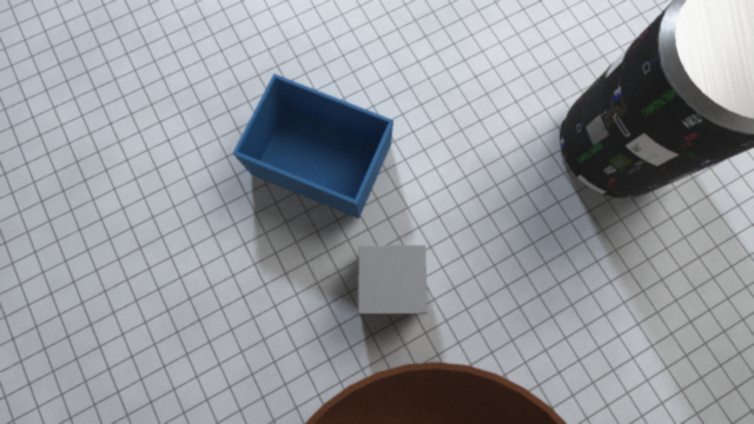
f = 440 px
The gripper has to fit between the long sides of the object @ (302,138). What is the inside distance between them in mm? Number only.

49

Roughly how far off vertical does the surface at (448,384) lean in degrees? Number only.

35

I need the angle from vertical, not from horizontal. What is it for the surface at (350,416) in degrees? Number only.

39

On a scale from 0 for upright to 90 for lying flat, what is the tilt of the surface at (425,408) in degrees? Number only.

55

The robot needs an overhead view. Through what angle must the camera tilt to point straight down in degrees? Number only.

13

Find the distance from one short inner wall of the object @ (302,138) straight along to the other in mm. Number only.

70

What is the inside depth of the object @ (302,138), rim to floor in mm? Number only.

37

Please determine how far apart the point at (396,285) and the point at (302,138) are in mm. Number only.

116

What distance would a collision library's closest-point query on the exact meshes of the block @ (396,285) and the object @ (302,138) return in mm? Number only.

22

